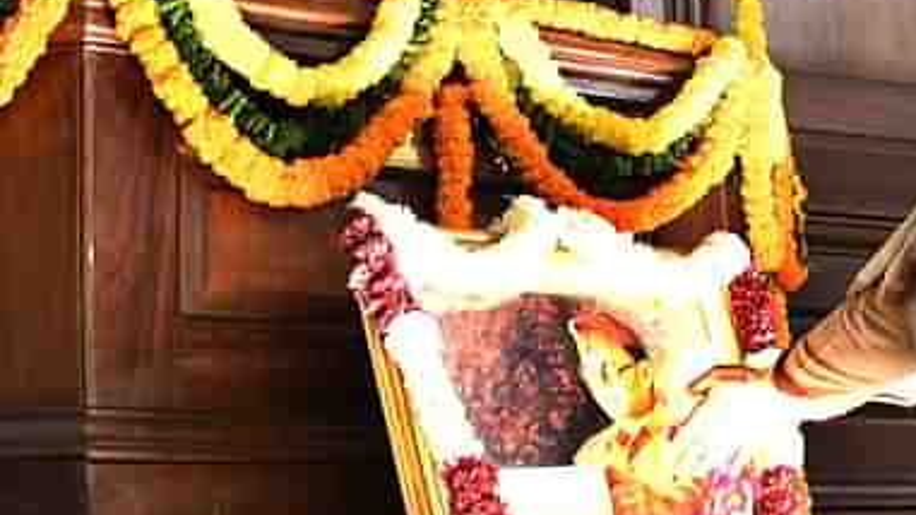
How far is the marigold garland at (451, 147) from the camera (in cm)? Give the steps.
Endpoints: (453, 82), (457, 229)
Actual span ≈ 22.6 cm
Apparent span = √((457 − 453)² + (229 − 82)²) = 147 px
Focal length ≈ 2200 px
Distance from the camera = focal length × actual span ÷ apparent span = 2200 × 22.6 ÷ 147 = 338.2 cm
